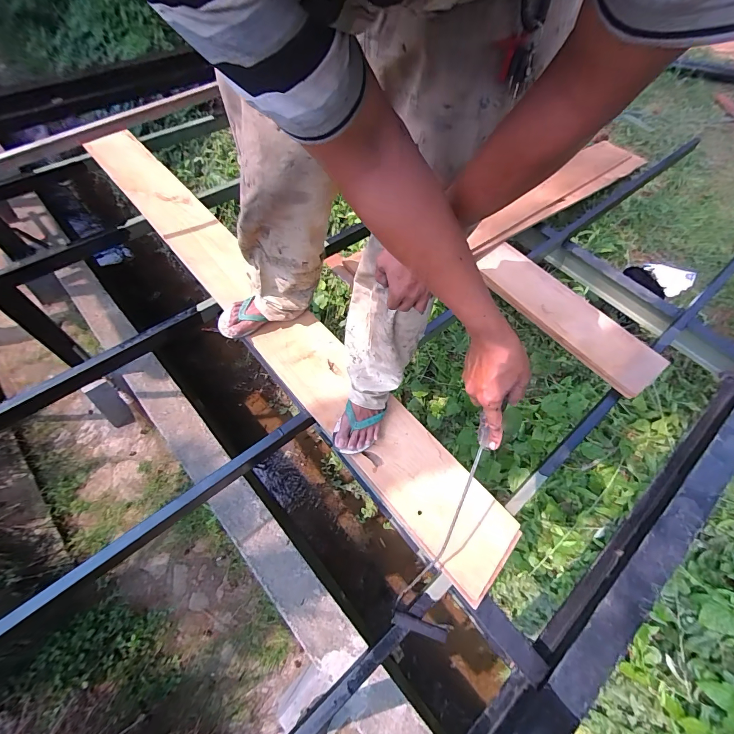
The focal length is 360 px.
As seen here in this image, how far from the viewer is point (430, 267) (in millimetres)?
381

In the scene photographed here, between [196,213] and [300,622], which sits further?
[300,622]

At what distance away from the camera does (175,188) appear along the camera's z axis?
1.363m

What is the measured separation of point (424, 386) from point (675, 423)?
914mm

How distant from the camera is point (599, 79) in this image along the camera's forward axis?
0.255 m

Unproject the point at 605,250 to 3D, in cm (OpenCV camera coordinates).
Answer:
(113.7, -55.7, 172.7)

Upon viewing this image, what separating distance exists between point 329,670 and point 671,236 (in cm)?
311.7

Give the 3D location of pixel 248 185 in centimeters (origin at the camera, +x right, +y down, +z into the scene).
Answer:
(-19.8, -30.5, 60.6)

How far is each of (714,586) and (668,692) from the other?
1.323 feet

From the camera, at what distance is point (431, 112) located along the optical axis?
43.1 centimetres

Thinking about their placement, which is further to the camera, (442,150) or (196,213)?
(196,213)

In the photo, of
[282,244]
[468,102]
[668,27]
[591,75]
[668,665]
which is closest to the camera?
[668,27]

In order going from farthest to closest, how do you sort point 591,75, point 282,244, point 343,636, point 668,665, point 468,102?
1. point 343,636
2. point 668,665
3. point 282,244
4. point 468,102
5. point 591,75

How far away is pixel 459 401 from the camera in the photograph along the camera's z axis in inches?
59.28

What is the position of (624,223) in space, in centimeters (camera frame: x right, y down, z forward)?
(127.7, -71.1, 179.2)

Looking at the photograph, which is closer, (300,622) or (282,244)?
(282,244)

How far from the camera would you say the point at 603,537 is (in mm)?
1342

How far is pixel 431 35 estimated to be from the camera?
387 millimetres

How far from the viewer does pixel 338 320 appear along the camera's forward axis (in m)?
1.756

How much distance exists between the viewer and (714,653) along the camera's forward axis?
1.193m

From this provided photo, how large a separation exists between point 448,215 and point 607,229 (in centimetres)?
184.0

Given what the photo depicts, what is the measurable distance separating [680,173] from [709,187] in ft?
0.525

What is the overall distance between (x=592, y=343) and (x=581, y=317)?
9.1 cm
